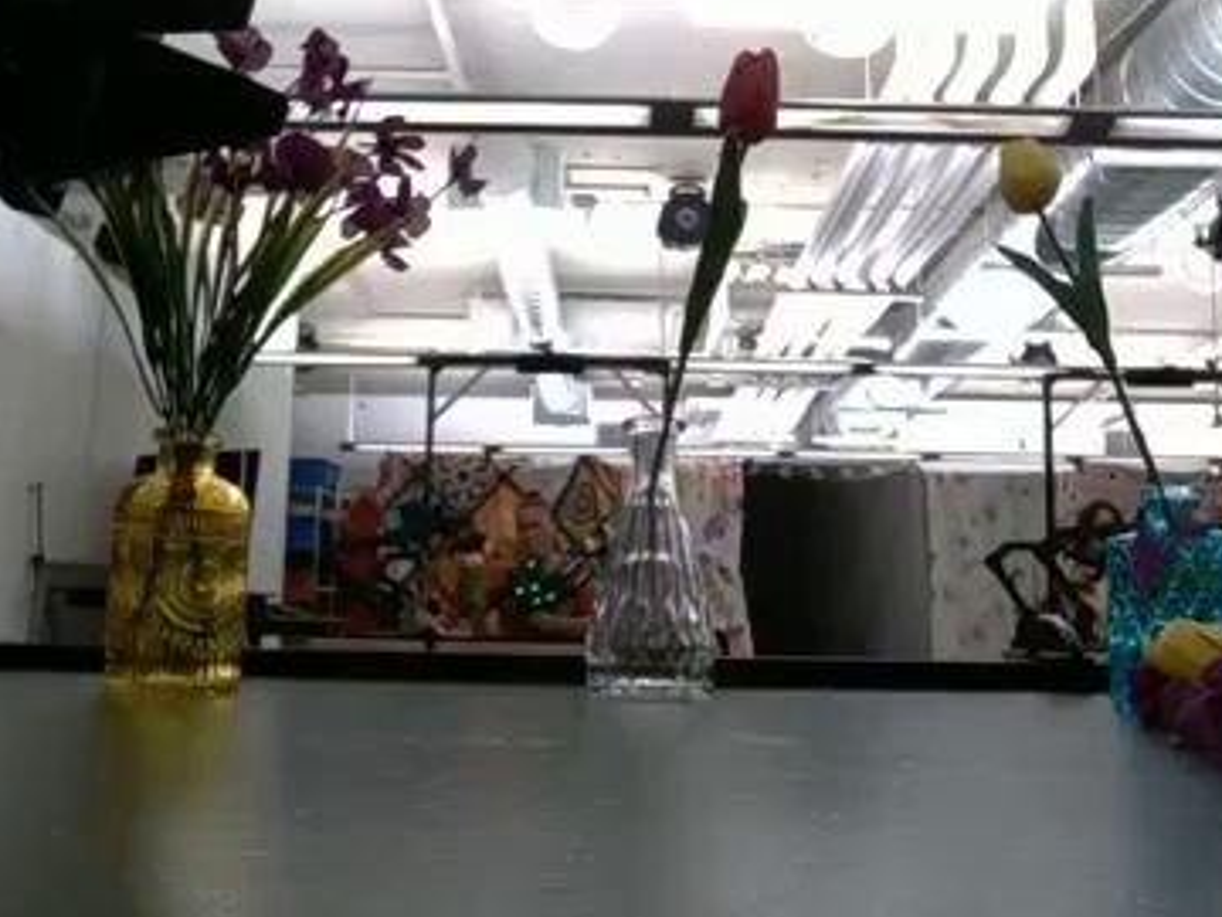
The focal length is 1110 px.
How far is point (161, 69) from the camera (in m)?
0.306
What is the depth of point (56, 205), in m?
0.347
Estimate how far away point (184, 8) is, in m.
0.250
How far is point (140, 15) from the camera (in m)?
0.246
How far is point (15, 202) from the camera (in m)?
0.341
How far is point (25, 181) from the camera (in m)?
0.330
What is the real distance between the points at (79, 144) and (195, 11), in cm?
7.5
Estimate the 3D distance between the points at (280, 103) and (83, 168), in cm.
6.2
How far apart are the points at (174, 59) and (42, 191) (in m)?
0.066
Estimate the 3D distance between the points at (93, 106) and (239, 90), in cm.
4.0
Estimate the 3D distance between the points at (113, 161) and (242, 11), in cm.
8.3
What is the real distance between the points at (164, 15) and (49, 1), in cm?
2.3
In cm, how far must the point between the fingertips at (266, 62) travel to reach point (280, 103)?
2.4
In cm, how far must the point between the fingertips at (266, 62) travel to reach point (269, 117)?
2.5
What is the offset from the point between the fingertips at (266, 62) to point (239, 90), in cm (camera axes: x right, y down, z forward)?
-1.5, -0.2, 2.3
